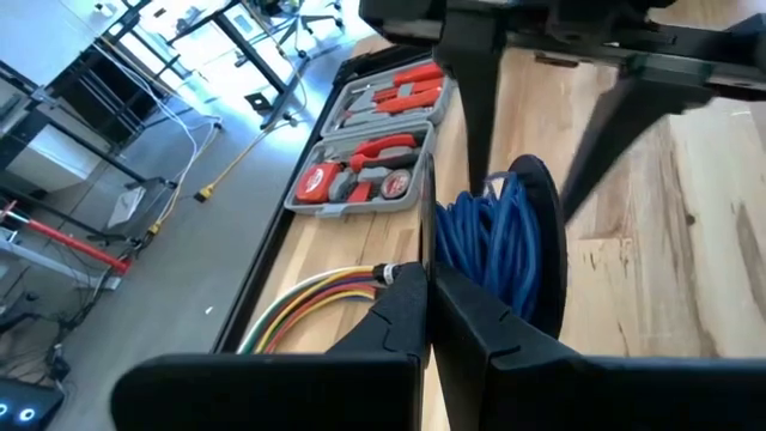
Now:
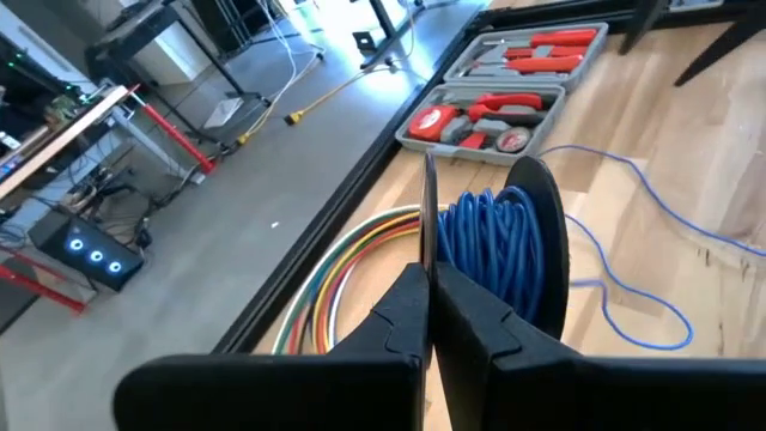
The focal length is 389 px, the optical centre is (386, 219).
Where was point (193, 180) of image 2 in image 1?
[107, 286]
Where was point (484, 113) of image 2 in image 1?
[364, 162]
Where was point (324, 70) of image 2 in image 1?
[226, 137]
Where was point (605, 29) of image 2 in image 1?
hidden
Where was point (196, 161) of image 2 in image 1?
[106, 264]
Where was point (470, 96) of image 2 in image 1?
[350, 146]
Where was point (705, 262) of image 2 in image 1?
[592, 266]
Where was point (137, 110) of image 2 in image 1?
[20, 229]
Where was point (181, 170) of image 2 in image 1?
[90, 279]
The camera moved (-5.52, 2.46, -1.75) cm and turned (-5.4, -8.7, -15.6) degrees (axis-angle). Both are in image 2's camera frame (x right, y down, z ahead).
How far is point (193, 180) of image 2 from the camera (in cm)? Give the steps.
Match in image 1: (107, 286)
Lens distortion: small
Without the rotation = (107, 286) rotated by (5.4, 8.7, 15.6) degrees = (186, 182)
Disparity in x = 186 - 193 = -7 px, too small to triangulate
Estimated depth ≈ 307.3 cm
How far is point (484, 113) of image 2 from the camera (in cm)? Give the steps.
Match in image 1: (364, 162)
Lens distortion: small
Without the rotation = (364, 162) rotated by (5.4, 8.7, 15.6) degrees = (444, 128)
Disparity in x = 444 - 484 = -40 px
Pixels from centre = 444 - 386 = 58 px
Depth = (focal length * move right - pixels from centre * move ahead) / disparity = (389 * (-5.52) - 58 * (-1.75)) / (-40) = (-2147.28 - (-101.5)) / (-40) = -2045.78 / (-40) = 51.1 cm
